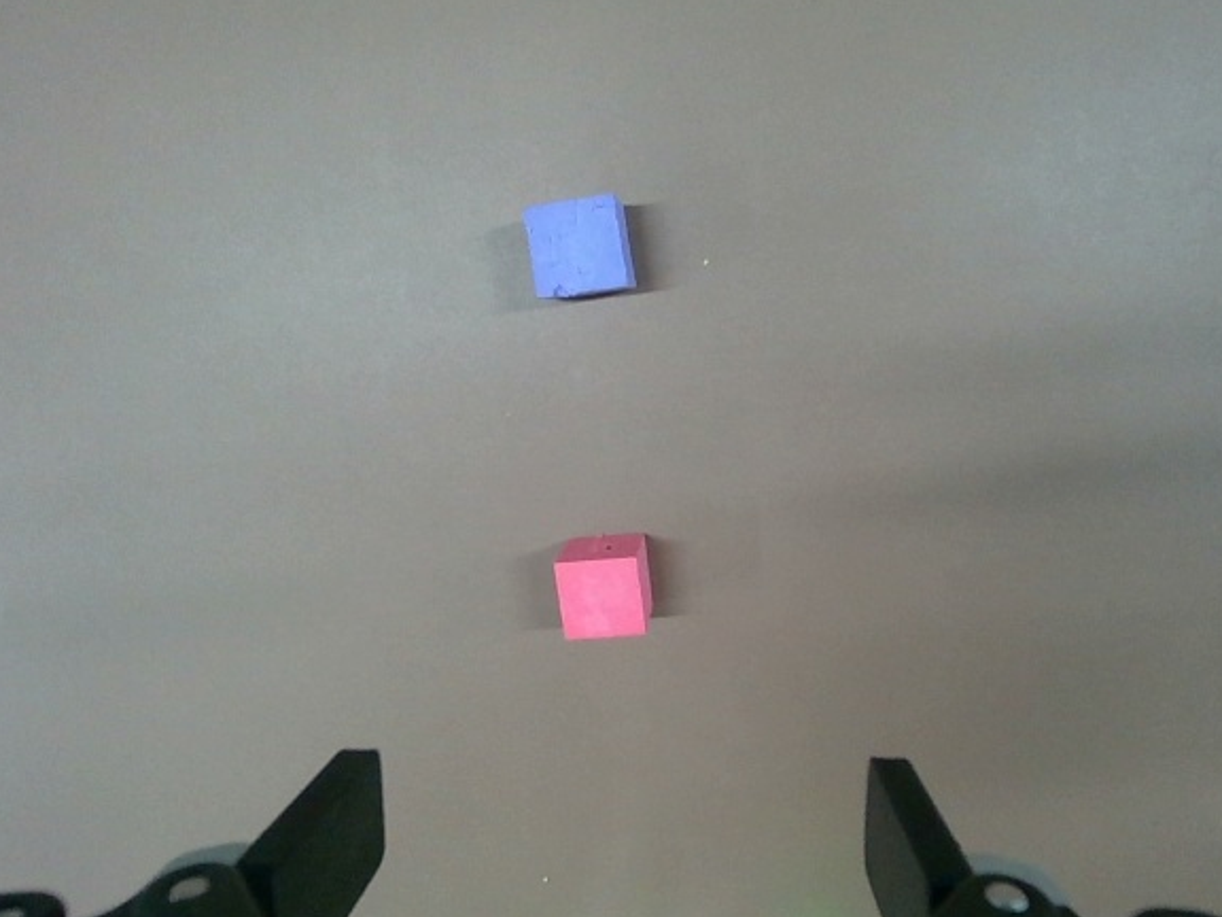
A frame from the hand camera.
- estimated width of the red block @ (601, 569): 2.5 inches.
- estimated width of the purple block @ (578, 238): 2.5 inches.
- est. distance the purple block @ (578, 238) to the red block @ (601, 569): 8.9 inches.
